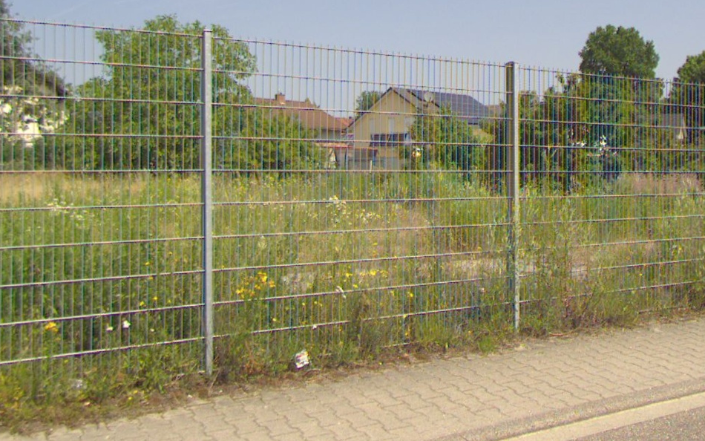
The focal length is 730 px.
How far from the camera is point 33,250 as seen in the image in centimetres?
472

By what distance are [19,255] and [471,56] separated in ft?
11.0

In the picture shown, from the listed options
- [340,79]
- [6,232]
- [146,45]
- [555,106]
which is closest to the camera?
[340,79]

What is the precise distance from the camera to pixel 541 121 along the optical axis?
18026 millimetres

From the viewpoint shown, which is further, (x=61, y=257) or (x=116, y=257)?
(x=61, y=257)

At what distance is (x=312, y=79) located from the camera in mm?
4850

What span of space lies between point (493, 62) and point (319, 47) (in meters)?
1.48

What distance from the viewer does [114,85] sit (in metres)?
27.7

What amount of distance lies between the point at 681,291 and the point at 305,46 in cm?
434

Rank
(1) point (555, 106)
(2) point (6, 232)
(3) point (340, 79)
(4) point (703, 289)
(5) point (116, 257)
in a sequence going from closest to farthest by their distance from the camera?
(5) point (116, 257)
(3) point (340, 79)
(2) point (6, 232)
(4) point (703, 289)
(1) point (555, 106)

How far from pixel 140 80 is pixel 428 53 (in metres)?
25.4

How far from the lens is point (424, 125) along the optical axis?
1962cm

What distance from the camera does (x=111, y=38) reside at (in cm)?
2911

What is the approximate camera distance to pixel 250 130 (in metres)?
25.6

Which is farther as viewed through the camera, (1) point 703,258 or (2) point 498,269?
(1) point 703,258

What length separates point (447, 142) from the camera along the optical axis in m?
19.5

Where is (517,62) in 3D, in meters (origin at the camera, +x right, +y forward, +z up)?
(1.35, 5.81, 1.24)

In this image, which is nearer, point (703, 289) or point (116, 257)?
point (116, 257)

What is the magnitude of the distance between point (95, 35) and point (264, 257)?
27.7m

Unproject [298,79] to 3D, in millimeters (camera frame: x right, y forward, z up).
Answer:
(-358, 4827, 910)

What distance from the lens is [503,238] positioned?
557 centimetres

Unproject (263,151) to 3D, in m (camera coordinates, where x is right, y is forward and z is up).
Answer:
(-2.99, 24.91, 2.26)

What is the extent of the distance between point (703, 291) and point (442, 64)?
142 inches
